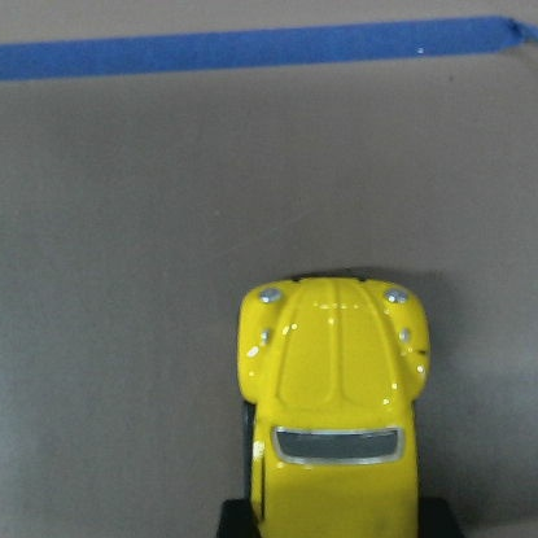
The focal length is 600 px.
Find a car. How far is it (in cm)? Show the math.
Pixel: (332, 429)
Opposite edges: (252, 449), (416, 449)
Size in the image = 416 - 252 = 164 px
Actual size ≈ 3.7 cm
Distance = focal length × actual size / size in the image = 600 × 3.7 / 164 = 13.5 cm
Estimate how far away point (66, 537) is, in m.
0.173
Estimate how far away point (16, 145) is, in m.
0.168
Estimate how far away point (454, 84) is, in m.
0.168
